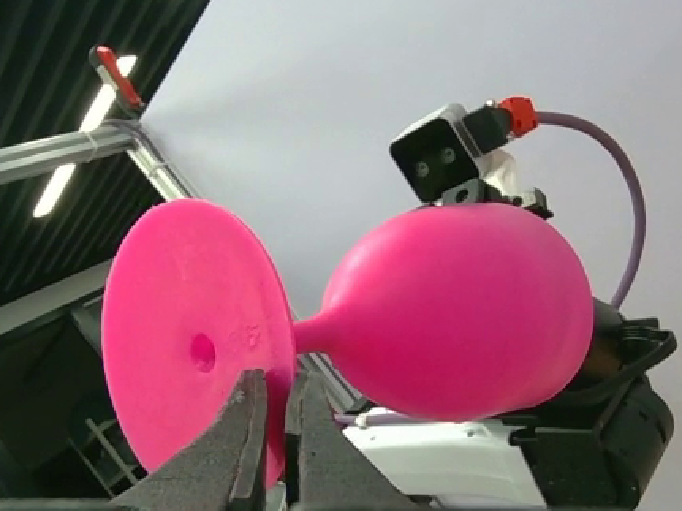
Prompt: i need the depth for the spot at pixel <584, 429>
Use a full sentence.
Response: The distance between the camera and the spot at pixel <584, 429> comes out to 37 centimeters.

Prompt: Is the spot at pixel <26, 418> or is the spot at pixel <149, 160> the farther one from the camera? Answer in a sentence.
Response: Of the pair the spot at pixel <26, 418> and the spot at pixel <149, 160>, the one farther out is the spot at pixel <26, 418>.

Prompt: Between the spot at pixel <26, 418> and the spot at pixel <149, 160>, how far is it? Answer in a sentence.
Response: Taking depth into account, the spot at pixel <149, 160> and the spot at pixel <26, 418> are 407 centimeters apart.

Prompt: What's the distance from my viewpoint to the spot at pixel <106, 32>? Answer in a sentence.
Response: Along the camera's viewing axis, the spot at pixel <106, 32> is 280 centimeters out.

